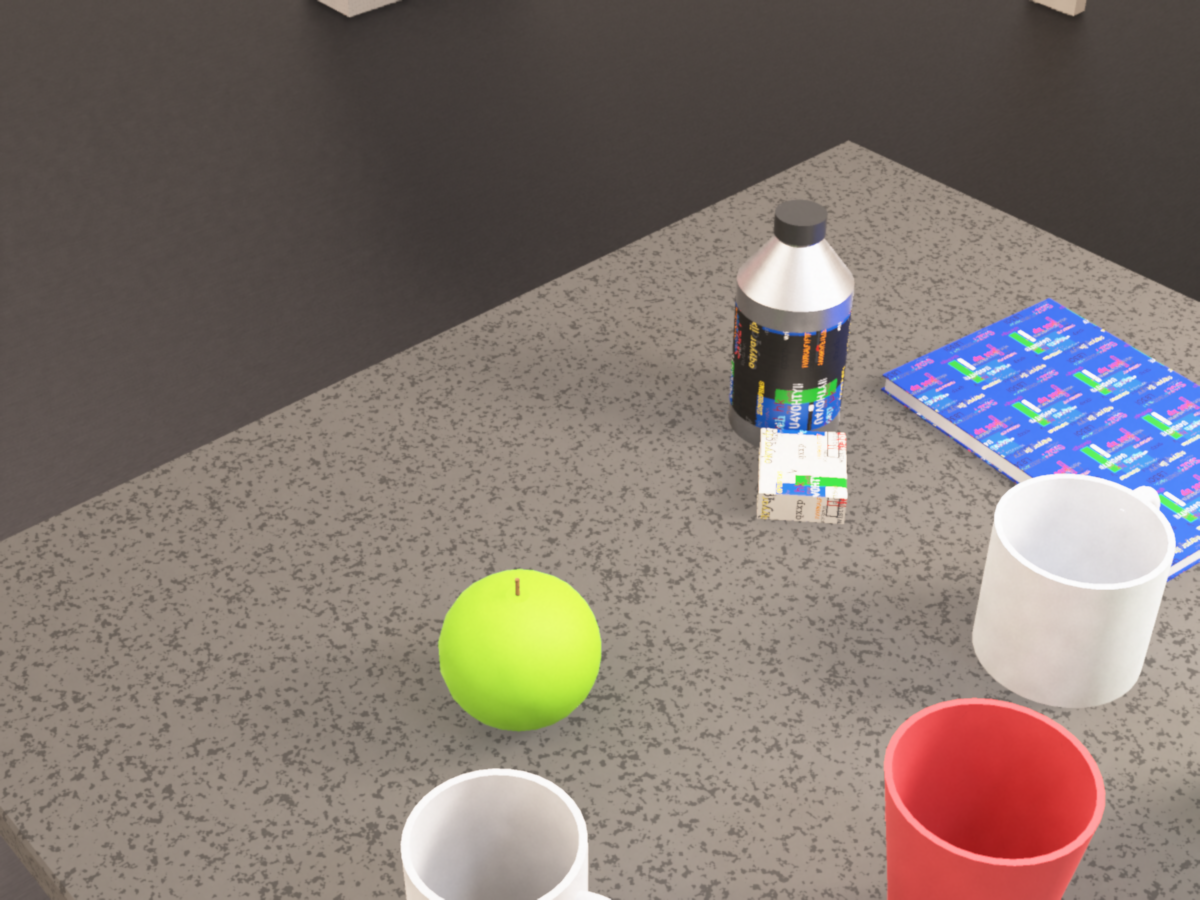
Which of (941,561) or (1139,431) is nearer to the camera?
(941,561)

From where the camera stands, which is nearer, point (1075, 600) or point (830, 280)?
point (1075, 600)

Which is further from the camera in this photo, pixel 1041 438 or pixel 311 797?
pixel 1041 438

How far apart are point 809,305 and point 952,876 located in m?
0.39

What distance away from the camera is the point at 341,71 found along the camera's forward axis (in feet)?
10.95

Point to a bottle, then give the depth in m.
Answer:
[790, 329], 0.964 m

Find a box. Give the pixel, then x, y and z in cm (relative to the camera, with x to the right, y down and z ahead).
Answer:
(802,476), at (11.7, 1.5, 96.7)

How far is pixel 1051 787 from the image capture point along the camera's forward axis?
0.71 meters

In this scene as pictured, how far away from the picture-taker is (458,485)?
99.3 cm

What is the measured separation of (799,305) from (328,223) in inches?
79.55

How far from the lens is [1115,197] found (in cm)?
294.2

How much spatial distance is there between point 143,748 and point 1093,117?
273.8cm

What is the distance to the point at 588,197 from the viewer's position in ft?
9.64

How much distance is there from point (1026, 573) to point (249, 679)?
1.301 ft

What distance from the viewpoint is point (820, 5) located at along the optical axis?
11.794ft

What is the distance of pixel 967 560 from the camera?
0.94 m

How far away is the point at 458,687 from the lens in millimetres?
808

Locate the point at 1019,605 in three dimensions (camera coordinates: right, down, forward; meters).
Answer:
(0.208, 0.077, 0.830)

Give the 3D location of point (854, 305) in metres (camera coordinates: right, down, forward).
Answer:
(0.174, -0.099, 1.147)
